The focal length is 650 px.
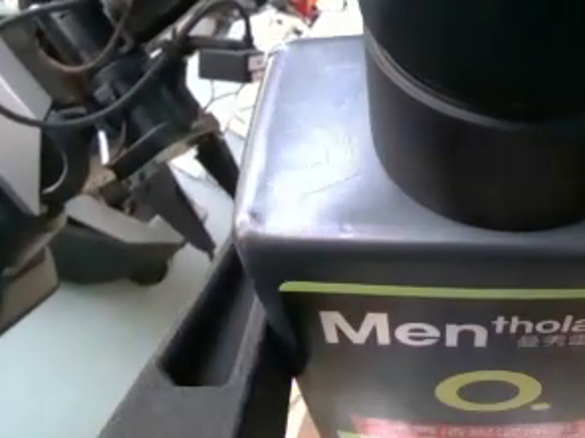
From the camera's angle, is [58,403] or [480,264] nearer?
[480,264]

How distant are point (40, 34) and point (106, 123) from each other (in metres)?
0.08

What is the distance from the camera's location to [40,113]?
0.53 meters

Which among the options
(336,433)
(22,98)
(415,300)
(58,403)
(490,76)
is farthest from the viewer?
(58,403)

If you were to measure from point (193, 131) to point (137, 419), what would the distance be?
485 mm

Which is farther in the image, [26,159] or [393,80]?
[26,159]

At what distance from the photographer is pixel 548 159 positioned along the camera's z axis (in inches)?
2.50

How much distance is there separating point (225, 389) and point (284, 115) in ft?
0.12

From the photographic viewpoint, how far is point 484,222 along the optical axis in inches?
2.85

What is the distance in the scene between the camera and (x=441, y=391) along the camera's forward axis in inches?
3.97

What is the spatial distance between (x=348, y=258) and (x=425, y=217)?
1.0 centimetres

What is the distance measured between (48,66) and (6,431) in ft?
3.58

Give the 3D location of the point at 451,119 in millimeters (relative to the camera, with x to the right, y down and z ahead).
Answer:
(16, -10, 63)

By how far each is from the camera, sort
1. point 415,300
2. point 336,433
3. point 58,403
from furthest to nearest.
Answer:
point 58,403, point 336,433, point 415,300

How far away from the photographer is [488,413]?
106mm

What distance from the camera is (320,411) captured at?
11.3 cm

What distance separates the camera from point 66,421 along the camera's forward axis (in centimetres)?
149.2

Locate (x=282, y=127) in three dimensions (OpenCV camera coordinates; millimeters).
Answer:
(-1, -12, 87)

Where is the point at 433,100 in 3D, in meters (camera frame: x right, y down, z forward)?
(0.014, -0.012, 0.064)

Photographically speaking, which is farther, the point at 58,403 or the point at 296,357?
the point at 58,403

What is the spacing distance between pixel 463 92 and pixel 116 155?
0.49 m

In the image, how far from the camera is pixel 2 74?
52.3cm

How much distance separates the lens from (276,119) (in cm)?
8.9
